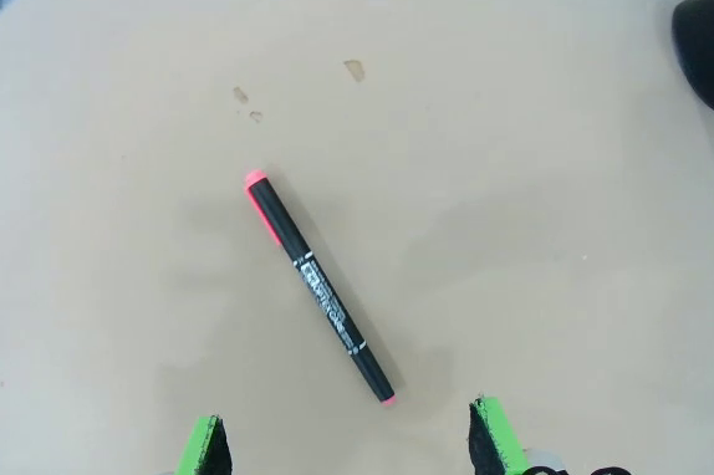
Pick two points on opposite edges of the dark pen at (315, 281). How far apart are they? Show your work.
Actual size ~ 13.5 cm
Edges: (250, 174), (388, 402)
Size in the image = sqrt((388 - 250)**2 + (402 - 174)**2) = 267 px
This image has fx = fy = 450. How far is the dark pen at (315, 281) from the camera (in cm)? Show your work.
Distance from the camera = focal length * actual size / size in the image = 450 * 13.5 / 267 = 22.8 cm
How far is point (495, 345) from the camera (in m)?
0.23
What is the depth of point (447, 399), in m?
0.23
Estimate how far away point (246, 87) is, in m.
0.21
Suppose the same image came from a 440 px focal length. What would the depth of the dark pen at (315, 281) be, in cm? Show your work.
Distance from the camera = focal length * actual size / size in the image = 440 * 13.5 / 267 = 22.2 cm
